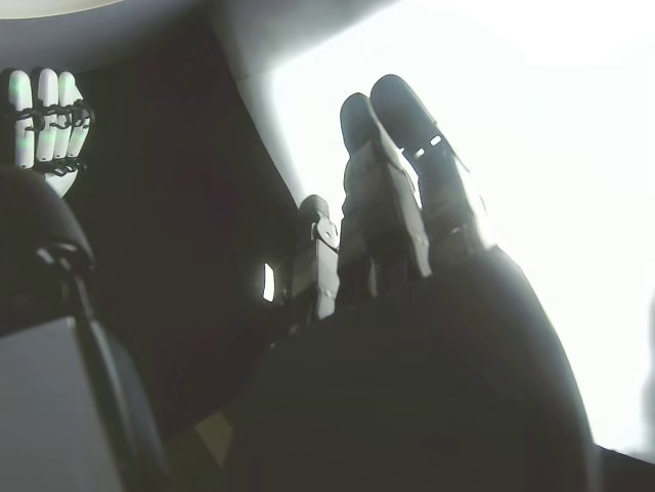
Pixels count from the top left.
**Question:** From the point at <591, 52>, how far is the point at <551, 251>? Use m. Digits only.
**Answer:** 0.22

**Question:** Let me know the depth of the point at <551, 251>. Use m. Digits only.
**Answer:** 0.42

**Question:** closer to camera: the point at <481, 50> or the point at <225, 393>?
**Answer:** point at <481, 50>

